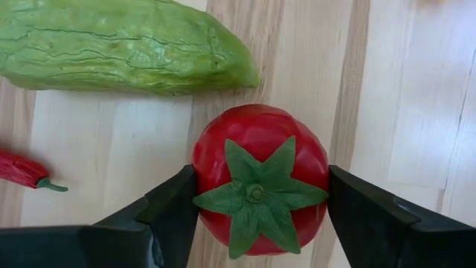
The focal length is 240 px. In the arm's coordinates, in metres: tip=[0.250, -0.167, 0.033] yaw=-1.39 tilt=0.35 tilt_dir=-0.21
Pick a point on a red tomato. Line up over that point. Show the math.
Red tomato: at (259, 179)
Where the gripper would land: (262, 178)
Error right in the picture ≈ -0.005 m
Error up in the picture ≈ 0.004 m
Picture right, in the arm's axes = (cos(yaw), sin(yaw)) = (cos(-1.39), sin(-1.39)) = (0.180, -0.984)
Picture up, in the arm's axes = (-sin(yaw), cos(yaw)) = (0.984, 0.180)
Move = error right · picture right + error up · picture up = -0.005 · (0.180, -0.984) + 0.004 · (0.984, 0.180) = (0.003, 0.006) m
New position = tip + move = (0.250, -0.167) + (0.003, 0.006) = (0.253, -0.161) m
Length of the move = √(0.003² + 0.006²) = 0.007 m
Already lined up (within 0.02 m)? 0.007 < 0.02, so yes
